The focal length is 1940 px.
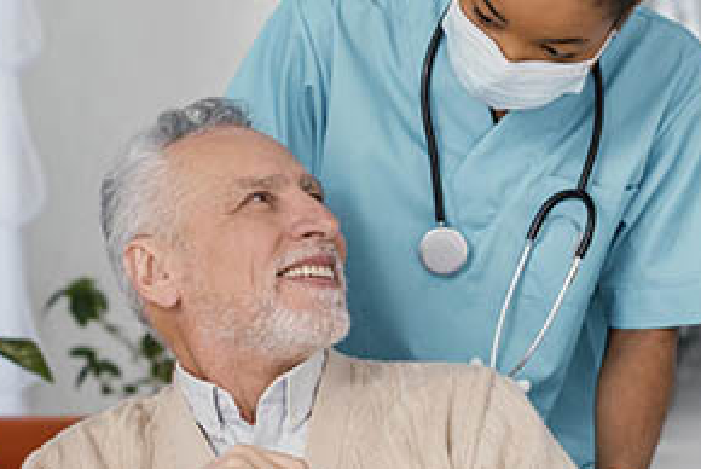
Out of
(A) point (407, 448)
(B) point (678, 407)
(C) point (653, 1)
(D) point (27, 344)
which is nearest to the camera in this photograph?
(A) point (407, 448)

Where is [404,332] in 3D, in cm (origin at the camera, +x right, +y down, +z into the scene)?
(6, 10, 201)

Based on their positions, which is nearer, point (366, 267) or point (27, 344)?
point (366, 267)

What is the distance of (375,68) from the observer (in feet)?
6.74

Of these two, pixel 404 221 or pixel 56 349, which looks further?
pixel 56 349

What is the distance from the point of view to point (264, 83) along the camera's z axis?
2.06 metres

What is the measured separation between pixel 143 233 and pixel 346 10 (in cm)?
39

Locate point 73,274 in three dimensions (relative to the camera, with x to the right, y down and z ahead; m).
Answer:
(-0.79, 0.11, 5.51)

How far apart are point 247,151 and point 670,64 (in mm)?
489

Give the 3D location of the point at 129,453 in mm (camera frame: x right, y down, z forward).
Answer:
(-202, 199, 1764)

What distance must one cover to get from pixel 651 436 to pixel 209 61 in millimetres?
4637

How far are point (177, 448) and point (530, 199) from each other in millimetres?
470

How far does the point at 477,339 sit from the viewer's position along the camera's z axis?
2008mm

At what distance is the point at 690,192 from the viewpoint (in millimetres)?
2028

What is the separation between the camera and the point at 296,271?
1769 mm

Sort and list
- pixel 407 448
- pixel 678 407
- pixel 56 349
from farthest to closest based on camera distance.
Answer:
pixel 678 407 > pixel 56 349 > pixel 407 448

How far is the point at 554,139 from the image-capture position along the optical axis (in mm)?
2008

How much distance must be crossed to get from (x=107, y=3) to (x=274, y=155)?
3.95 meters

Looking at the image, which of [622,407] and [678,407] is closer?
[622,407]

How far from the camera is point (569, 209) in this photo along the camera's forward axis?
1.99 meters

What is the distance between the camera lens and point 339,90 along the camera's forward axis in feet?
6.69

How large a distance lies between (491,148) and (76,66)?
361 cm

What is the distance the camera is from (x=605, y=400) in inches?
80.0
